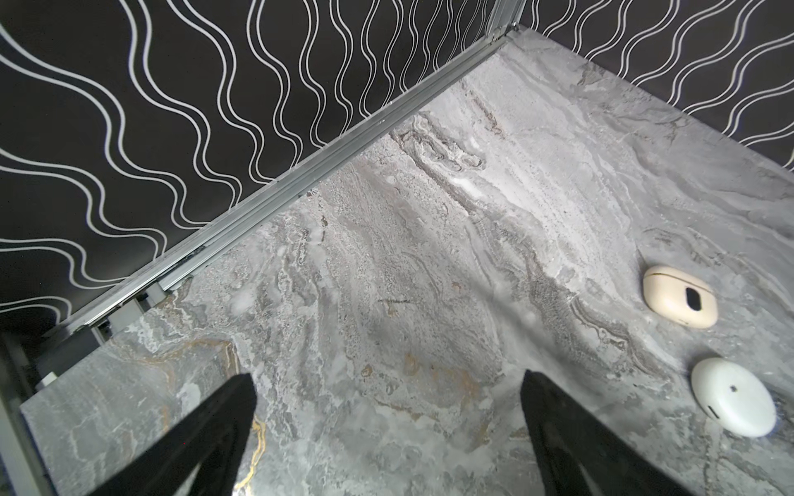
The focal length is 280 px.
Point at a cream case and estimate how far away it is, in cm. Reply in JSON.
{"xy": [680, 296], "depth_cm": 23.6}
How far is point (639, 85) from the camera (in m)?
0.449
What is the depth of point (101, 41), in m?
0.155
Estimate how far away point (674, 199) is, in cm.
31.9
